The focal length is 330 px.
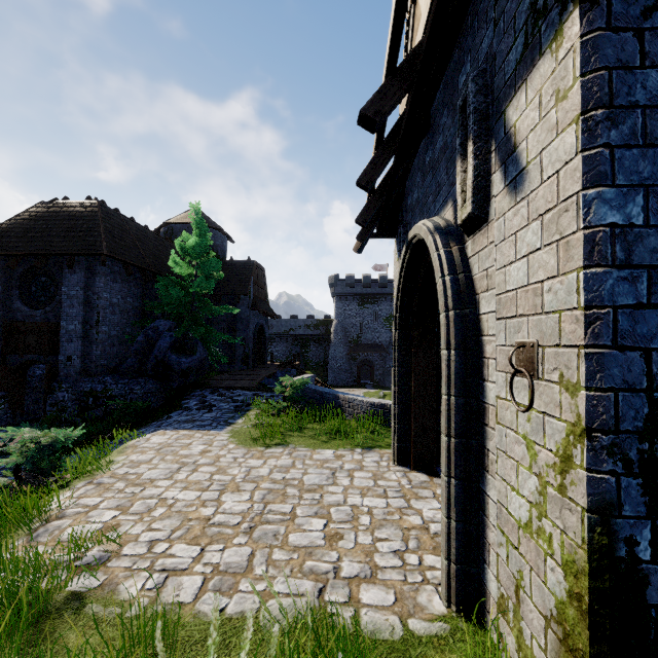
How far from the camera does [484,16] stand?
112 inches

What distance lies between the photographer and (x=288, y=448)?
7.12m

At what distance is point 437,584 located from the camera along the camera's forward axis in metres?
3.16

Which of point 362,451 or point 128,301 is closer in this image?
point 362,451

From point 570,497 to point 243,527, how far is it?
3.72 m

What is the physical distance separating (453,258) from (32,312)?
18378mm

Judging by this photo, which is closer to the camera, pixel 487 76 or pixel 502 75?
pixel 502 75

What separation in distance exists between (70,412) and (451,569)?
53.1ft

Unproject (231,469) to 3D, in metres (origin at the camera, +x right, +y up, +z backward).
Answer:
(-1.75, -2.53, -5.94)

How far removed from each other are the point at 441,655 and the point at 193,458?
535 centimetres

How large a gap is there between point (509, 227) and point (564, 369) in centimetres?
108

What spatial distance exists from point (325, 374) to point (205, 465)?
1906 inches

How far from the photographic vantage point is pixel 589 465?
1501 millimetres

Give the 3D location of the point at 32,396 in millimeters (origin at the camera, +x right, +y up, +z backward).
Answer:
(-13988, -3176, -15516)

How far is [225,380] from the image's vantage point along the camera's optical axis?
18219 millimetres

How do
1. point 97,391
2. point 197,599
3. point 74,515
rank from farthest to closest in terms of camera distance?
point 97,391 → point 74,515 → point 197,599

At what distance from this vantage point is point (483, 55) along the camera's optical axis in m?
2.85

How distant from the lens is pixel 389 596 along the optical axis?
299cm

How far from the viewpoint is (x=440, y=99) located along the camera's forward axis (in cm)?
420

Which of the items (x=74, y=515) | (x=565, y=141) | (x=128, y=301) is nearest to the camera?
(x=565, y=141)

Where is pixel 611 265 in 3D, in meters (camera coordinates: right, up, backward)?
(1.29, 0.29, -1.50)

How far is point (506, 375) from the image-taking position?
228cm

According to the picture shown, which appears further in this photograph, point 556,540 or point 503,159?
point 503,159
